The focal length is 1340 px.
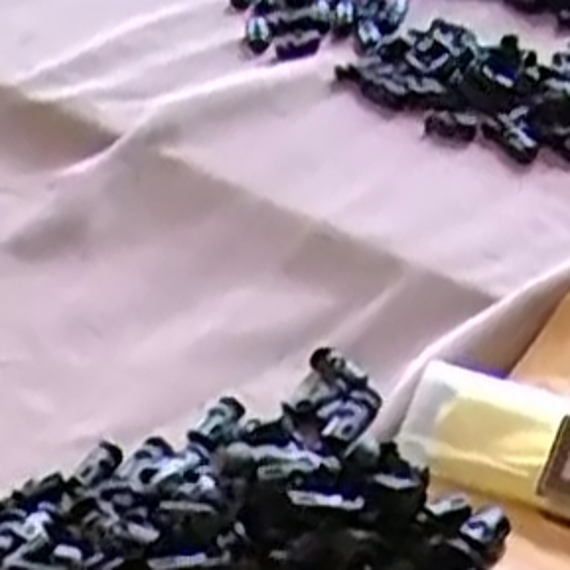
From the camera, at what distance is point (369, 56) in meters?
0.769

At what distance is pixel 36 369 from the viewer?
58.2cm

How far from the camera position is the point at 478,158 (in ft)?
2.252

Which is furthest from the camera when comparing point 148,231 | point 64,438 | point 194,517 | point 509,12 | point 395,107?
point 509,12

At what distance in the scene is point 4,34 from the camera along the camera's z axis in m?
0.830

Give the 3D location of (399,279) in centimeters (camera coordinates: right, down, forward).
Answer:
(5.2, -0.3, 60.2)

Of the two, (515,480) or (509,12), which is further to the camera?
(509,12)

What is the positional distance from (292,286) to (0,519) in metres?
0.183

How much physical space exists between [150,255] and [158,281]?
0.066ft

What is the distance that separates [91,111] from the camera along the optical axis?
28.83 inches

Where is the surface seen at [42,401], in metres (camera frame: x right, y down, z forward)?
(-0.101, 0.049, 0.564)

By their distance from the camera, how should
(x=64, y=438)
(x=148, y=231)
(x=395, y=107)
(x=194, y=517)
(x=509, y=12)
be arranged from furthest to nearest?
(x=509, y=12), (x=395, y=107), (x=148, y=231), (x=64, y=438), (x=194, y=517)

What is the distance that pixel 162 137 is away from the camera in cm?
70.6

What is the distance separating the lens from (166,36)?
819 millimetres

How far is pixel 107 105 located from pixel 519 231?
243 millimetres

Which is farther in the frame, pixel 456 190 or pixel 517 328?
pixel 456 190

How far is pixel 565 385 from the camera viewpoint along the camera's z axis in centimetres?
54.5

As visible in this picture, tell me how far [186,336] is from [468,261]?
0.137 metres

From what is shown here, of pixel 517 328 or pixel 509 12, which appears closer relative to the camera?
pixel 517 328

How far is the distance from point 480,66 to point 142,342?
255 mm

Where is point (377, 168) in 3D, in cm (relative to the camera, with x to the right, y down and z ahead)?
(4.8, -6.0, 68.8)

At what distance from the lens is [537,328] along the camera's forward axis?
0.555 m

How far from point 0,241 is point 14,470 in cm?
16.2
